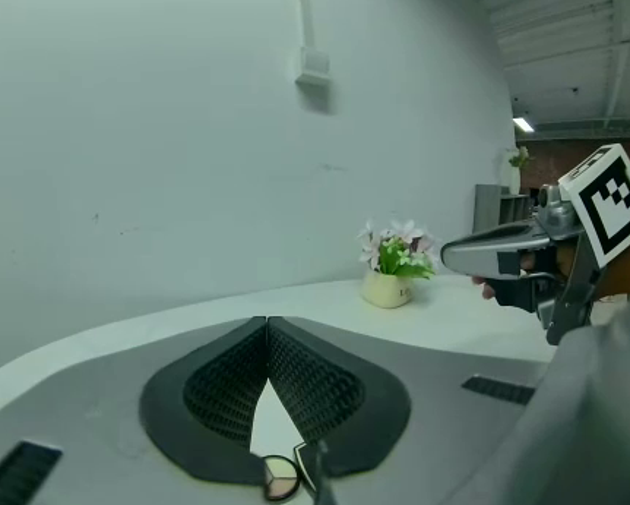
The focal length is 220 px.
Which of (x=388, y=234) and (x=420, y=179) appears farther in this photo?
(x=420, y=179)

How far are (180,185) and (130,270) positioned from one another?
0.731 feet

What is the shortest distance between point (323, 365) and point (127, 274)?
1.651 ft

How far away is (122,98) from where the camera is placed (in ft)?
0.884

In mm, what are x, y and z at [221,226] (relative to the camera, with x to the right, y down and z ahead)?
(-208, -56, 462)

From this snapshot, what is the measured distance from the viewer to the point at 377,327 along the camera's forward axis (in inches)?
17.72

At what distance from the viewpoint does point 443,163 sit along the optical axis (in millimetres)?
853

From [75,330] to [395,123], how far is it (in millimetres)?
1094

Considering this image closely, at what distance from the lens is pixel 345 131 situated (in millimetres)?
568

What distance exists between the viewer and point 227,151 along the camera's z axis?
0.423 m

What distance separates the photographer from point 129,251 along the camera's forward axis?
0.369 metres

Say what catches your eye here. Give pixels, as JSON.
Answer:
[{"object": "round compact", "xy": [278, 477]}]

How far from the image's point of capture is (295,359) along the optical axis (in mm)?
91

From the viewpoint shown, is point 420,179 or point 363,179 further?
point 420,179

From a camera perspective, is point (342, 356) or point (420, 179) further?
point (420, 179)

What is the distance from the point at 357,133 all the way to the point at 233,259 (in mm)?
490

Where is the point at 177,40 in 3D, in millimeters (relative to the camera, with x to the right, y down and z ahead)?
(-280, -465, 284)

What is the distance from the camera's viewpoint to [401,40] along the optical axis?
0.607 m
